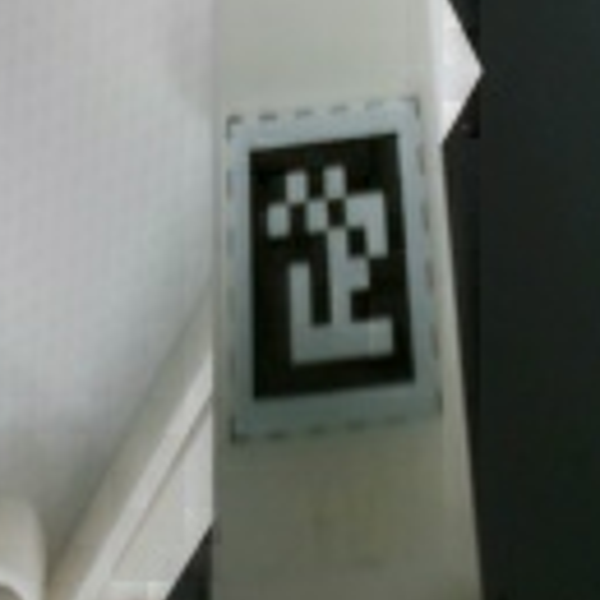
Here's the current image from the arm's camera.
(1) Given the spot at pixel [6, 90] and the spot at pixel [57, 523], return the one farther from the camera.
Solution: the spot at pixel [57, 523]
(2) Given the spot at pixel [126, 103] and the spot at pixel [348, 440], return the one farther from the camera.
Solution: the spot at pixel [126, 103]
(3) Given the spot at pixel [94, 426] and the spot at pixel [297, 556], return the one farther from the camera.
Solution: the spot at pixel [94, 426]
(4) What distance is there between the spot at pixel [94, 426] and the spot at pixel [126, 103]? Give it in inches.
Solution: 3.1 inches
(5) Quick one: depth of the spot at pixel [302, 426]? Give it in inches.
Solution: 3.2 inches
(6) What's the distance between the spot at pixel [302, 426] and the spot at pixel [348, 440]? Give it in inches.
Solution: 0.2 inches
